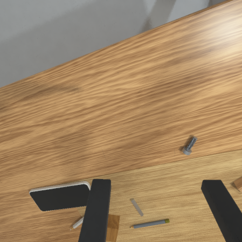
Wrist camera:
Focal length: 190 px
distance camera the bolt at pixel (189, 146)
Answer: 322 millimeters
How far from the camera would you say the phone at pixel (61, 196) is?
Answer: 409 millimeters
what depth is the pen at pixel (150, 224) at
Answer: 431 millimeters
